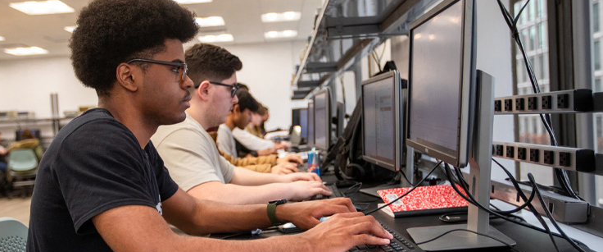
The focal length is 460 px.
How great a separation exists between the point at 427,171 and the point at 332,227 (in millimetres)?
1092

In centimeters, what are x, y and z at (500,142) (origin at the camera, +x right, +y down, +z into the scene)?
(50, 4, 115)

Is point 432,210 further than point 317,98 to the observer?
No

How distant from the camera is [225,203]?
1.33 m

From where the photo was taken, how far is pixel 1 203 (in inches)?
266

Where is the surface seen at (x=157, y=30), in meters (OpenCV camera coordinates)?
(-0.32, -0.21, 1.02)

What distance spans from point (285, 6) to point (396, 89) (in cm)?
570

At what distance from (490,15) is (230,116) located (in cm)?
230

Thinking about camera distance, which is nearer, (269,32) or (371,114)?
(371,114)

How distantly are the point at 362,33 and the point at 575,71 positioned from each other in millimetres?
1110

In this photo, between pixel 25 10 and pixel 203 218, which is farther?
pixel 25 10

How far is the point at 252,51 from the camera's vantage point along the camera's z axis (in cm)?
1032

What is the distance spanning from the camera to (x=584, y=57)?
1321 mm

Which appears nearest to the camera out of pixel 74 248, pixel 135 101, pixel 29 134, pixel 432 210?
pixel 74 248

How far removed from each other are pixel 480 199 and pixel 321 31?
1634 millimetres

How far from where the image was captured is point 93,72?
101cm

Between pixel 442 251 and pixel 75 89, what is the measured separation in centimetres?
1106

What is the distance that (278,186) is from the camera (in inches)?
61.6

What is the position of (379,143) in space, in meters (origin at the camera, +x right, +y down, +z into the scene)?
(0.28, 0.06, 1.65)

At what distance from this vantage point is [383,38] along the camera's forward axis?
240 cm

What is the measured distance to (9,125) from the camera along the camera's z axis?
1032 centimetres

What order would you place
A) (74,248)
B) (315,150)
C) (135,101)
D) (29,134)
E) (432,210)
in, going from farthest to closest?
(29,134) > (315,150) > (432,210) > (135,101) > (74,248)

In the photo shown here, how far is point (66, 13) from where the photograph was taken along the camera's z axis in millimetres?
6434
